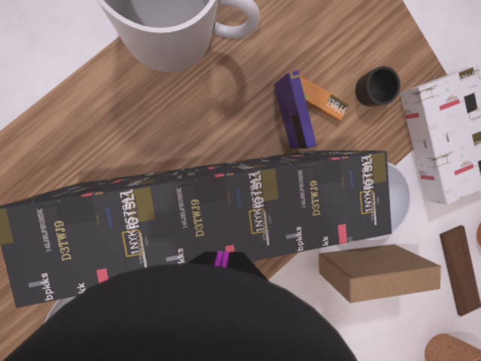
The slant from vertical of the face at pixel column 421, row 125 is 0 degrees.
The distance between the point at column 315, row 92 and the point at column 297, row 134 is 6 cm.
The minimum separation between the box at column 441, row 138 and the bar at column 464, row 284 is 5 cm.
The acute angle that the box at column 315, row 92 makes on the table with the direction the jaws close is 26 degrees.
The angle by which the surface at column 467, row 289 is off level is 0 degrees.
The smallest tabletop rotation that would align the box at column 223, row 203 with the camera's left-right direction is 7 degrees.
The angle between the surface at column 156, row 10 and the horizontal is 0 degrees.
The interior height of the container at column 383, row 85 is 2 cm.
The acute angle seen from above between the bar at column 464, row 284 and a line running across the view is 71 degrees.
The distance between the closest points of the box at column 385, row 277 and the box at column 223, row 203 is 6 cm.
